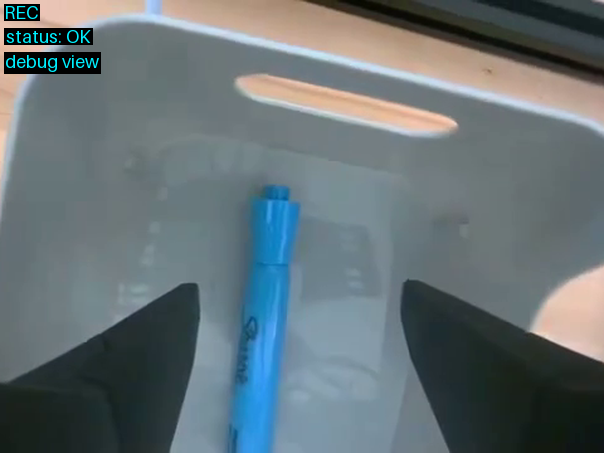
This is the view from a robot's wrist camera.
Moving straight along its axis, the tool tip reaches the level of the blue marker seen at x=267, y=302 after 32 millimeters.
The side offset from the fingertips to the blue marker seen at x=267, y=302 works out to 10 millimeters to the left.
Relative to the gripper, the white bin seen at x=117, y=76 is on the left.
